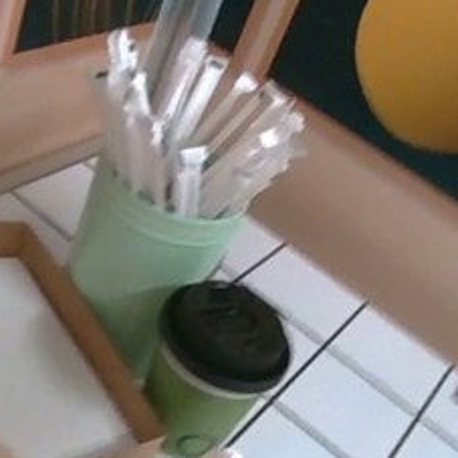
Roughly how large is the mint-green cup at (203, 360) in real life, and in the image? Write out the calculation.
Physical size ≈ 10.0 cm
Edges: (157, 411), (261, 299)
Size in pixels = √((261 - 157)² + (411 - 299)²) = 153 px
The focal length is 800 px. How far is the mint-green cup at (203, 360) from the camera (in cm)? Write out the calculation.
Depth = focal length · physical size / size in pixels = 800 · 10.0 / 153 = 52.3 cm
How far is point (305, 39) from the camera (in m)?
0.788
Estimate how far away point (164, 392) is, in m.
0.512
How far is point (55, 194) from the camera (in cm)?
73.7
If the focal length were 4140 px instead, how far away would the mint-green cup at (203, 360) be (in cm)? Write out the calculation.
Depth = focal length · physical size / size in pixels = 4140 · 10.0 / 153 = 270.6 cm
